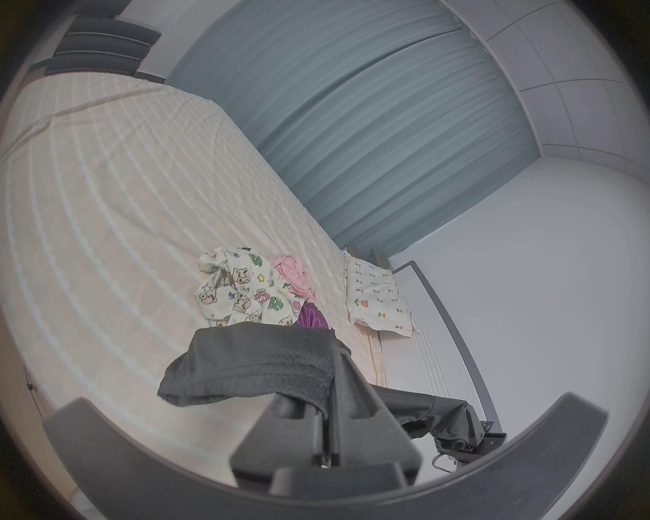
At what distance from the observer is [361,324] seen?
0.878 meters

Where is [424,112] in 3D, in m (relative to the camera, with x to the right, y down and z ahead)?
(0.852, -1.249, 1.082)

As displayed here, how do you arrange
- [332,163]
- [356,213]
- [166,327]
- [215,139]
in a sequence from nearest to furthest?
[166,327] → [215,139] → [332,163] → [356,213]

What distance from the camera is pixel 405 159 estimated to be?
4.256 ft

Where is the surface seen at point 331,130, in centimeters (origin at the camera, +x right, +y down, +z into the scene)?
(6.2, -107.8, 126.6)

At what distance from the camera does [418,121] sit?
1.132 m

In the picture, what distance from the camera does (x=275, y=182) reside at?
3.495 feet

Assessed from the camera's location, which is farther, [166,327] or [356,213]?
[356,213]

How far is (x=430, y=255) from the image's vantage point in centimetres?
133.0

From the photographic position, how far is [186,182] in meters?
0.447

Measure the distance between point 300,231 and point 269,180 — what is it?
1.266 feet

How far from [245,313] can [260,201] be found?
59.2 centimetres

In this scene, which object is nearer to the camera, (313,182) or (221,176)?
(221,176)

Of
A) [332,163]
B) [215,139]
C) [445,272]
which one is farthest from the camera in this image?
[332,163]

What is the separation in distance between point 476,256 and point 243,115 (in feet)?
7.314

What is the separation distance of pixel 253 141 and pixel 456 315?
6.615 ft

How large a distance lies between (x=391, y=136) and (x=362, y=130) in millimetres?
247

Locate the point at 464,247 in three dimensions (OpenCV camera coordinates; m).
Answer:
(1.064, -0.092, 1.107)

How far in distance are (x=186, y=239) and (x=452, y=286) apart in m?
1.312

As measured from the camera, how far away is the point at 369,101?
111.4 centimetres

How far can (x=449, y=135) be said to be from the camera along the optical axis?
1.130 meters

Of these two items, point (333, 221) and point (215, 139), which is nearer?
point (215, 139)

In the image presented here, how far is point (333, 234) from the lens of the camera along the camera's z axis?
67.34 inches
